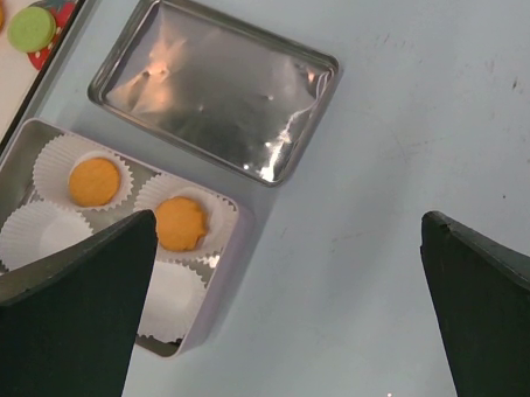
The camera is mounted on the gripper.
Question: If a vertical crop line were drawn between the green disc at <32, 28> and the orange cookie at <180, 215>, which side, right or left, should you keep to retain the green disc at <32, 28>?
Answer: left

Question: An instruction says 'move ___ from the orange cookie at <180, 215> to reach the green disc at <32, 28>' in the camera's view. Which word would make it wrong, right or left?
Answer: right

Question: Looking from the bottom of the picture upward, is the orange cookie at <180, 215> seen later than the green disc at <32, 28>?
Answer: no

